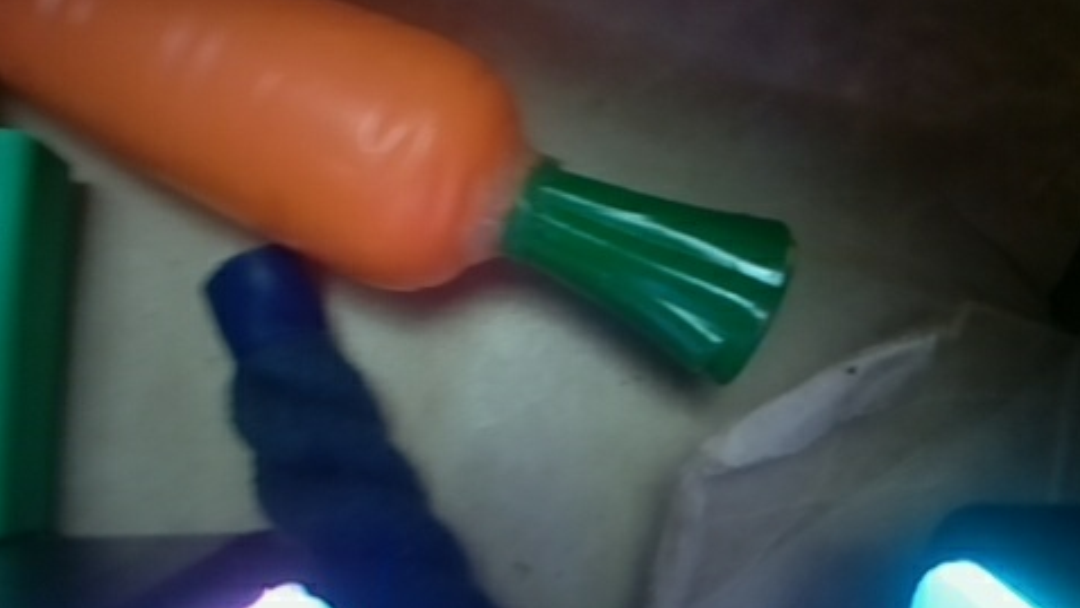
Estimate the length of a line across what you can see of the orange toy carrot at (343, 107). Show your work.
Real span ≈ 2.6 cm
Edge pixels: (281, 241), (385, 18)
Span in the image = √((385 − 281)² + (241 − 18)²) = 246 px
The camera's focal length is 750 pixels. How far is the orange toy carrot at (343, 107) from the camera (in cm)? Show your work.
Depth = focal length × real span ÷ span in the image = 750 × 2.6 ÷ 246 = 7.9 cm
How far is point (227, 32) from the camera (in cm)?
7.4
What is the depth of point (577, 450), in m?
0.10
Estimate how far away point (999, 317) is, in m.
0.09
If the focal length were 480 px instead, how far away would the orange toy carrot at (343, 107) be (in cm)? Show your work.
Depth = focal length × real span ÷ span in the image = 480 × 2.6 ÷ 246 = 5.1 cm
